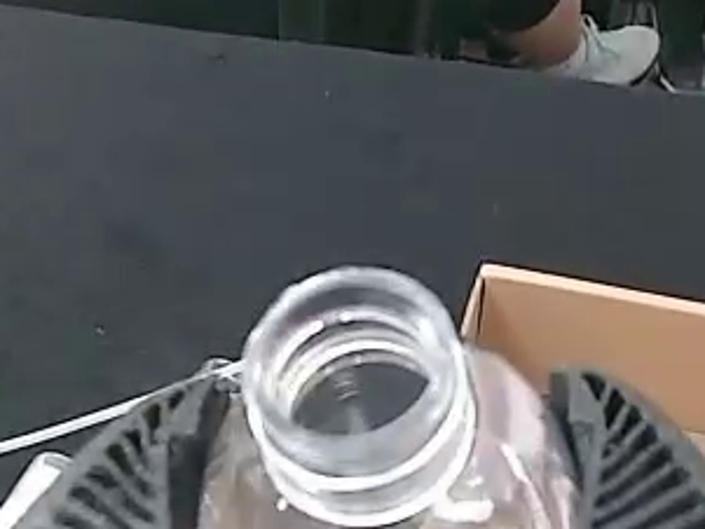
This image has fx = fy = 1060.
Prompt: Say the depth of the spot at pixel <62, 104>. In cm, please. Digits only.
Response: 45.0

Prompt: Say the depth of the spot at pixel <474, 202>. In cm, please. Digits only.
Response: 39.9

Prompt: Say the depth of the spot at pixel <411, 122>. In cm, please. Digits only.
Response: 43.3

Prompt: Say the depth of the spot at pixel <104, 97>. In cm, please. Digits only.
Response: 45.3

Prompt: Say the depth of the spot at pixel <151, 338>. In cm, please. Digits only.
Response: 35.9

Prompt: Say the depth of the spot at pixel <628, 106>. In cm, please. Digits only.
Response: 43.6

